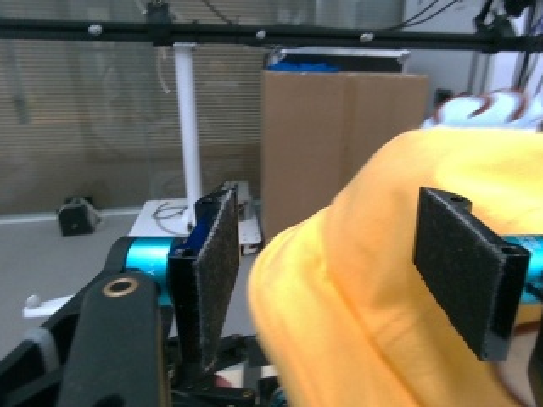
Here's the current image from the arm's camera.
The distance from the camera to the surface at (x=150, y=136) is 7 feet.
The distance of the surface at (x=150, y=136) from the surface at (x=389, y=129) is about 4 feet.
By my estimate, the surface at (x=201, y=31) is 3 feet from the camera.
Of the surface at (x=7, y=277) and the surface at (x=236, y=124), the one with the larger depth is the surface at (x=236, y=124).
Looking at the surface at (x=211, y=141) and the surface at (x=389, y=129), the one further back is the surface at (x=211, y=141).
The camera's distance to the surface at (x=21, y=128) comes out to 7 feet.
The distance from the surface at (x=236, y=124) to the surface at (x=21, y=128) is 4 feet.
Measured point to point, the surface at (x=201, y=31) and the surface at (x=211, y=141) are 5 feet apart.
